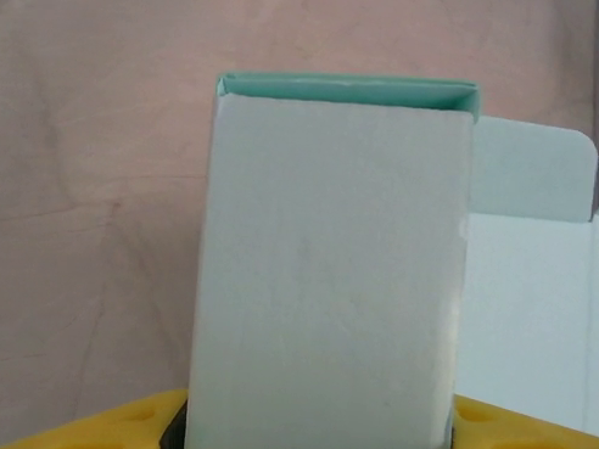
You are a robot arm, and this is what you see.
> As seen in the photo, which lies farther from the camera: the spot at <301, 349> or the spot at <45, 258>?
the spot at <45, 258>
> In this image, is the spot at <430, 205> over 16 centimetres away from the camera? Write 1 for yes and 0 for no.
0
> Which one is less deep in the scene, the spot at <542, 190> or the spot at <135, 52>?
the spot at <542, 190>
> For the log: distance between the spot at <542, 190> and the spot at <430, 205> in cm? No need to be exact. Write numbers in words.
thirteen centimetres
